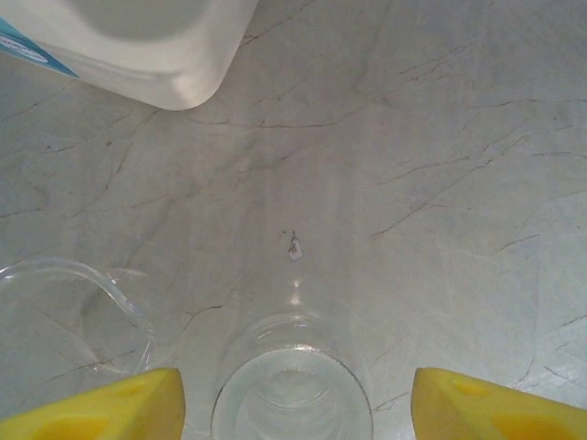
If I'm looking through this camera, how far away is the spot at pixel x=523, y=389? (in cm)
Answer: Roughly 16.4 cm from the viewpoint.
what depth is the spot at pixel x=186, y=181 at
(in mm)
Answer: Close to 174 mm.
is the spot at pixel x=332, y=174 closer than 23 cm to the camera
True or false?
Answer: true
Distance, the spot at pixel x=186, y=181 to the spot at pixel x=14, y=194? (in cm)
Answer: It comes to 7.1 cm.
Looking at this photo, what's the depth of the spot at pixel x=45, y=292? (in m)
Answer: It's about 0.167 m away.
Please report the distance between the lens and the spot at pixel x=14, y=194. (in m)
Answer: I'd say 0.172 m.
